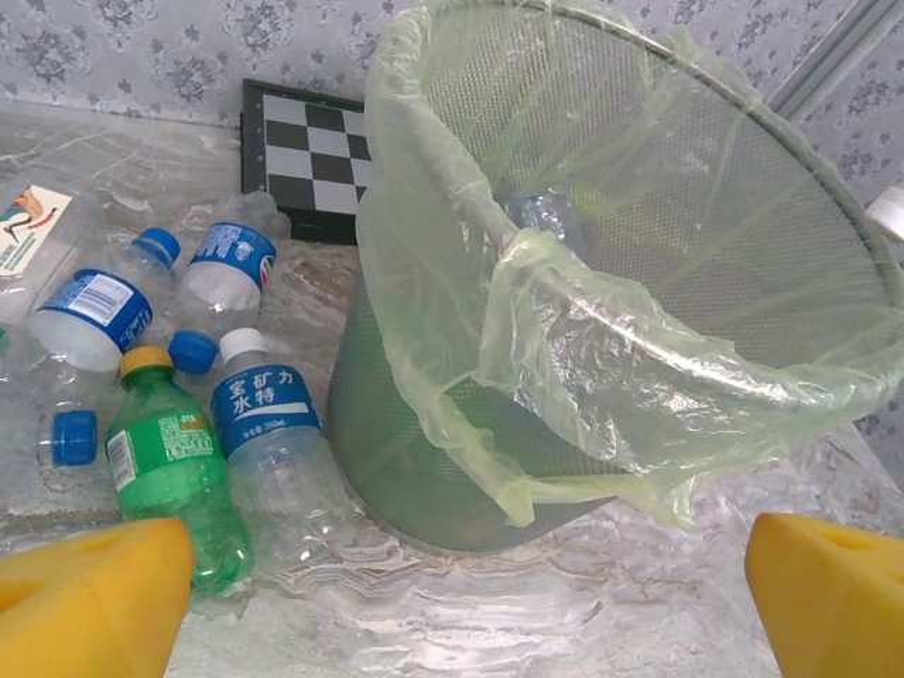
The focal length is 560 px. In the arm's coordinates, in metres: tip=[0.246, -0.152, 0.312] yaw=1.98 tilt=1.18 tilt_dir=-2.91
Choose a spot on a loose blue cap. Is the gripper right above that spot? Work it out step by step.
Loose blue cap: at (71, 438)
Going straight down, the gripper lands: below the image
Error right in the image ≈ -0.142 m
Error up in the image ≈ 0.125 m
Image right, in the arm's axes = (cos(yaw), sin(yaw)) = (cos(1.98), sin(1.98)) = (-0.398, 0.917)
Image up, in the arm's axes = (-sin(yaw), cos(yaw)) = (-0.917, -0.398)
Move = error right × image right + error up × image up = -0.142 × (-0.398, 0.917) + 0.125 × (-0.917, -0.398) = (-0.058, -0.180) m
Goal = tip + move = (0.246, -0.152) + (-0.058, -0.180) = (0.188, -0.332) m
Length of the move = √((-0.058)² + (-0.180)²) = 0.189 m
Lined up (within 0.02 m)? 0.189 ≥ 0.02, so no
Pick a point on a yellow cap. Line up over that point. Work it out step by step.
Yellow cap: at (144, 360)
Going straight down, the gripper lands: below the image
Error right in the image ≈ -0.121 m
Error up in the image ≈ 0.181 m
Image right, in the arm's axes = (cos(yaw), sin(yaw)) = (cos(1.98), sin(1.98)) = (-0.398, 0.917)
Image up, in the arm's axes = (-sin(yaw), cos(yaw)) = (-0.917, -0.398)
Move = error right × image right + error up × image up = -0.121 × (-0.398, 0.917) + 0.181 × (-0.917, -0.398) = (-0.118, -0.183) m
Goal = tip + move = (0.246, -0.152) + (-0.118, -0.183) = (0.128, -0.335) m
Length of the move = √((-0.118)² + (-0.183)²) = 0.218 m
Already lined up (within 0.02 m)? 0.218 ≥ 0.02, so no
